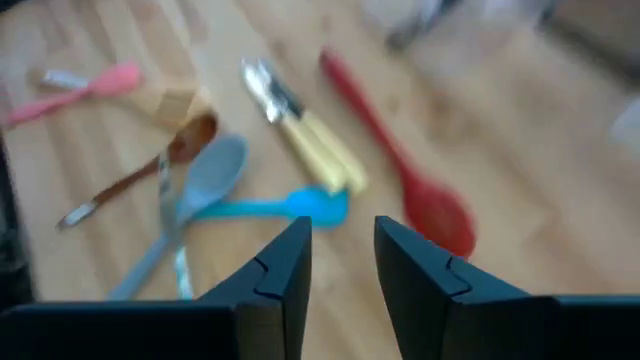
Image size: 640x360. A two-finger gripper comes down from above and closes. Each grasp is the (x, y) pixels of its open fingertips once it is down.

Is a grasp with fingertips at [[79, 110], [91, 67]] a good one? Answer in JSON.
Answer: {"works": false, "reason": "slips"}

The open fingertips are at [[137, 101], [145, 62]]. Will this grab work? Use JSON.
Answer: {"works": false, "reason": "slips"}

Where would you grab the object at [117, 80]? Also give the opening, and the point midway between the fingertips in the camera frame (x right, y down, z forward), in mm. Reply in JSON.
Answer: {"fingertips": [[112, 106], [128, 60]], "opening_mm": 70, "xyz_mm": [-263, -125, 427]}

